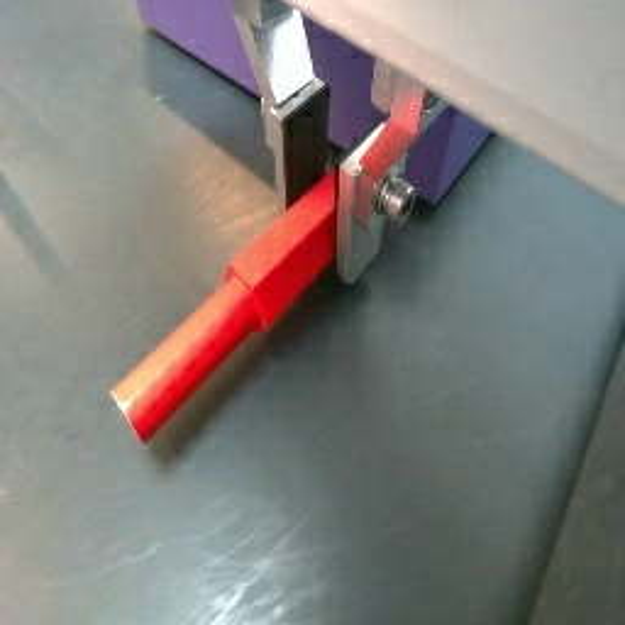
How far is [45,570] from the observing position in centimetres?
10.6

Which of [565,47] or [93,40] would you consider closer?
[565,47]

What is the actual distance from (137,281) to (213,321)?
0.049m

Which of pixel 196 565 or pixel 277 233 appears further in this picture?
pixel 277 233

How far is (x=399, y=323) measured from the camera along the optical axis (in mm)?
144

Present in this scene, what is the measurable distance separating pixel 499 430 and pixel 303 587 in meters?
0.072

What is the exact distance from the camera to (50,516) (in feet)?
0.369

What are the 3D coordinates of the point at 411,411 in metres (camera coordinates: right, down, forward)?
(0.035, 0.025, 0.127)

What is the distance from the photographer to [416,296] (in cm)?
15.0

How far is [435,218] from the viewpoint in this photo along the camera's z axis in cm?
17.1

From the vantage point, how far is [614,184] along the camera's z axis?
0.186ft

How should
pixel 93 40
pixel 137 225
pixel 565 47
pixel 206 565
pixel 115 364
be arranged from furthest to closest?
1. pixel 93 40
2. pixel 137 225
3. pixel 115 364
4. pixel 206 565
5. pixel 565 47

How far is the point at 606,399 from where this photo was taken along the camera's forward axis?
0.118 m

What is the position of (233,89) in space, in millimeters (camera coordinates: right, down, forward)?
(-43, -100, 226)

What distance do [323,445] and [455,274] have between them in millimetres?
78

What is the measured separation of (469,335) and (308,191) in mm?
73

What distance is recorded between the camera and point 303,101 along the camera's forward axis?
0.140m

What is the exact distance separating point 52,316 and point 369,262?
0.127 m

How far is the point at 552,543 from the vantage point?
0.108m

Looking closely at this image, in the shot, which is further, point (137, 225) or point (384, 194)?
point (137, 225)

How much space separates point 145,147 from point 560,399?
0.205m

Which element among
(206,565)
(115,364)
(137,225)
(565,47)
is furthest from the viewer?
(137,225)

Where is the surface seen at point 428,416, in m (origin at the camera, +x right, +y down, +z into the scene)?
(0.041, 0.026, 0.126)
